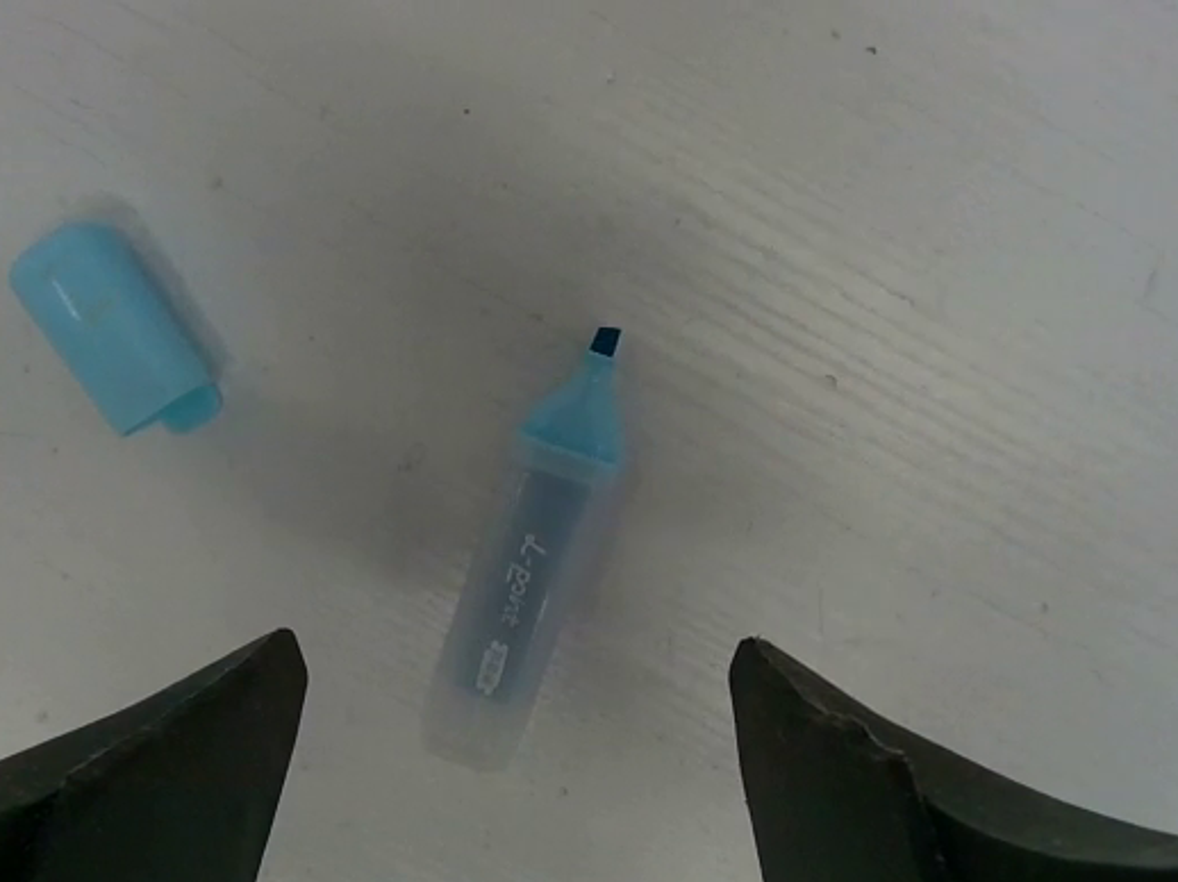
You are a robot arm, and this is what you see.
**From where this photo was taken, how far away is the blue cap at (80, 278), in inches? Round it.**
7in from the camera.

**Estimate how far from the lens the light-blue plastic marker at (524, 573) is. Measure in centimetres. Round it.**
19cm from the camera.

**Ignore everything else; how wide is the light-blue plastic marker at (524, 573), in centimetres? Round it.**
Around 2cm across.

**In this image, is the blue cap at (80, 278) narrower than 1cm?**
no

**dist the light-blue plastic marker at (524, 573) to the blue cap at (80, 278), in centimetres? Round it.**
~11cm

